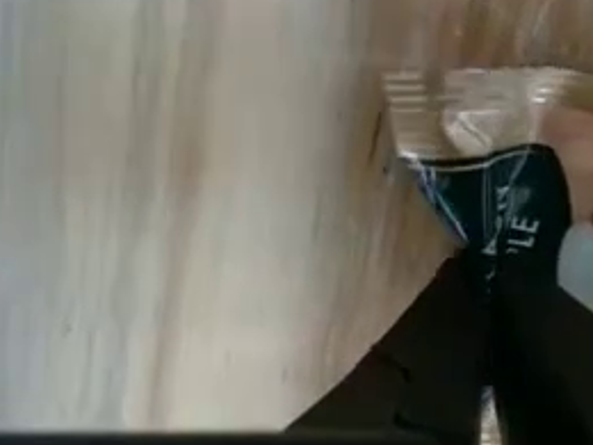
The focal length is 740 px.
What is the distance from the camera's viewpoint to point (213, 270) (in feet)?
0.325

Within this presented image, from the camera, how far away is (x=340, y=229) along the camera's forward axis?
0.093 meters

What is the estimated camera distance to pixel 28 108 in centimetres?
9.2

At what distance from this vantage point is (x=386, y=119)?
8.4 centimetres

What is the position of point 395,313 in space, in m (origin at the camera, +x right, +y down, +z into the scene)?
(0.013, 0.012, 0.097)

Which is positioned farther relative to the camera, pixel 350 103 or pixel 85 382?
pixel 85 382

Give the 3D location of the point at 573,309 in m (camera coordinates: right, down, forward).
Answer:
(0.032, 0.010, 0.082)

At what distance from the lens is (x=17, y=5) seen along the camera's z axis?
86 millimetres

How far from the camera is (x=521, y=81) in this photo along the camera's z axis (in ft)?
0.258

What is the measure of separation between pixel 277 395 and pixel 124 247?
0.097 ft

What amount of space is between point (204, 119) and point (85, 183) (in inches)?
0.68

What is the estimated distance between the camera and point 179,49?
86 millimetres

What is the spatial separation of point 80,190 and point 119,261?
0.010 m

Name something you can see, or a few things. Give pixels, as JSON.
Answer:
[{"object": "dark band", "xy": [514, 199]}]

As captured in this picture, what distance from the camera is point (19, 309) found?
10.5 centimetres

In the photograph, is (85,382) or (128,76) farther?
(85,382)
